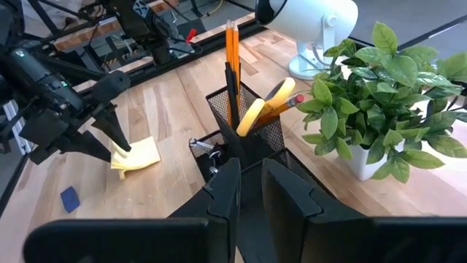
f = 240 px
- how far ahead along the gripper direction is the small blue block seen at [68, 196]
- Still 23.1 centimeters.
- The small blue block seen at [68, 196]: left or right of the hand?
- For the small blue block seen at [68, 196], it's left.
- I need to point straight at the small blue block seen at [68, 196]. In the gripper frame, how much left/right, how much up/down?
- In the gripper's own frame, pointing the fingers straight at the small blue block seen at [68, 196] calls for a shift of 28.3 centimeters left and 18.5 centimeters down.
